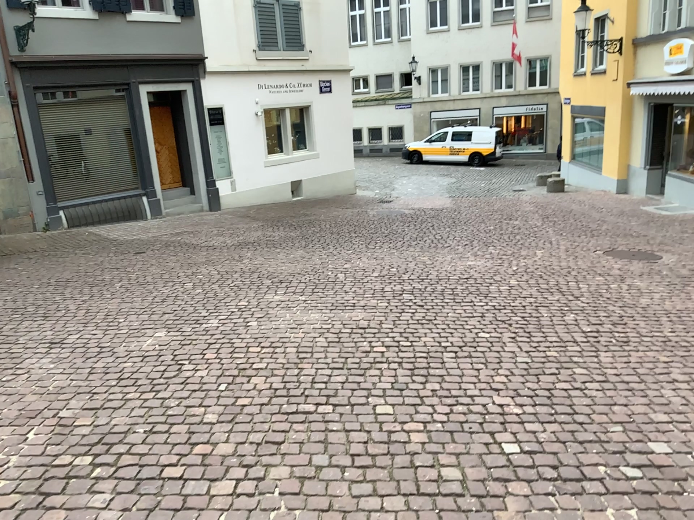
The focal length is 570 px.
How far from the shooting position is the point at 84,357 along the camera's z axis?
4.26 metres

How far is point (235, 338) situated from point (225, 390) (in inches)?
41.8

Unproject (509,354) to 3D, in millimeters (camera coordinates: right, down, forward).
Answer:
(1196, 671, 4074)

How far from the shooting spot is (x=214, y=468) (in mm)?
2674

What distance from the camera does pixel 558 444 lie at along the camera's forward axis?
112 inches

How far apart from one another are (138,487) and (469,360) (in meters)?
2.33

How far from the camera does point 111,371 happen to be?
3947 millimetres

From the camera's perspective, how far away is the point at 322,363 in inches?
158

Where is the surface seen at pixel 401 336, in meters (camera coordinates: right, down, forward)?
(0.48, 0.60, 4.55)

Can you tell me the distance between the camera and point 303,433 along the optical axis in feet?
9.84

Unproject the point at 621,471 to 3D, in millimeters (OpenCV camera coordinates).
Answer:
(1264, 954, 2596)

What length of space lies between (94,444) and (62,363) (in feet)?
4.83

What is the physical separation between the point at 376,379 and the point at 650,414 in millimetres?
1564

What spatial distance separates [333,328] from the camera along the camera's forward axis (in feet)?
15.9

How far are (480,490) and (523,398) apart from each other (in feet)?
3.38

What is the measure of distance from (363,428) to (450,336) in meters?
1.68

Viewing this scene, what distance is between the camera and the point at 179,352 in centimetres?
430

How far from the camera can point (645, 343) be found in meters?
4.22
